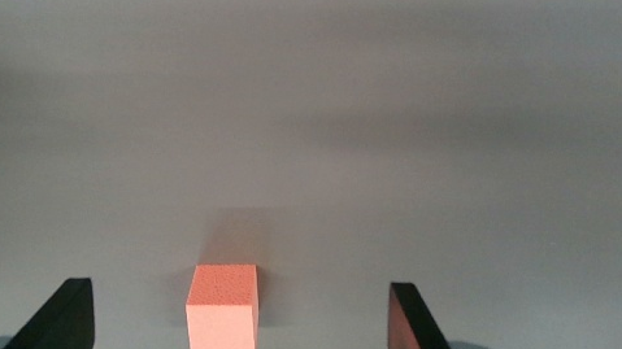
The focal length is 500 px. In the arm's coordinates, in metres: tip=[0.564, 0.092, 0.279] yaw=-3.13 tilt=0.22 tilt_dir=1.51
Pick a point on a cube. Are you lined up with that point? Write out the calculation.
Cube: at (221, 304)
Going straight down, the gripper lands at: (267, 69)
Error right in the picture ≈ -0.043 m
Error up in the picture ≈ -0.207 m
Picture right, in the arm's axes = (cos(yaw), sin(yaw)) = (cos(-3.13), sin(-3.13)) = (-1.000, -0.012)
Picture up, in the arm's axes = (-sin(yaw), cos(yaw)) = (0.012, -1.000)
Move = error right × picture right + error up × picture up = -0.043 × (-1.000, -0.012) + (-0.207) × (0.012, -1.000) = (0.041, 0.208) m
New position = tip + move = (0.564, 0.092) + (0.041, 0.208) = (0.605, 0.300) m
Distance to move = √(0.041² + 0.208²) = 0.212 m
Lined up (within 0.02 m)? 0.212 ≥ 0.02, so no
